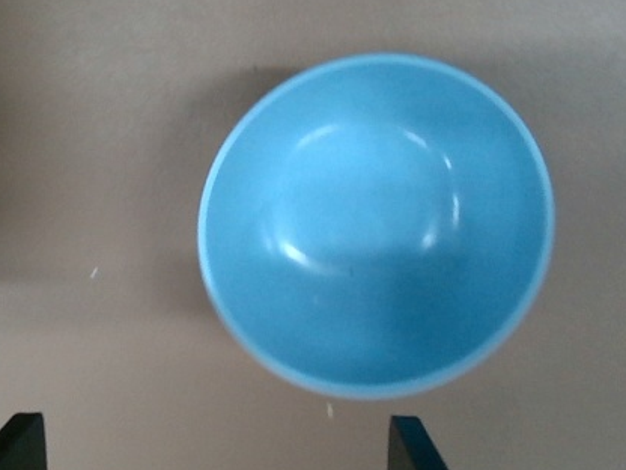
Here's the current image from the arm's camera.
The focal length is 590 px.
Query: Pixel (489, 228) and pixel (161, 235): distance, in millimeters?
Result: 145 mm
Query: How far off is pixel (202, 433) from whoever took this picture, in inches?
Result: 11.8 in
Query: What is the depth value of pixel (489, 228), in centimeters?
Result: 25.5 cm
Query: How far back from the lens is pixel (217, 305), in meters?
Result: 0.220 m
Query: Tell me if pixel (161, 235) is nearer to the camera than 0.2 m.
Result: No
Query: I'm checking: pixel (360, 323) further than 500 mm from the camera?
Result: No
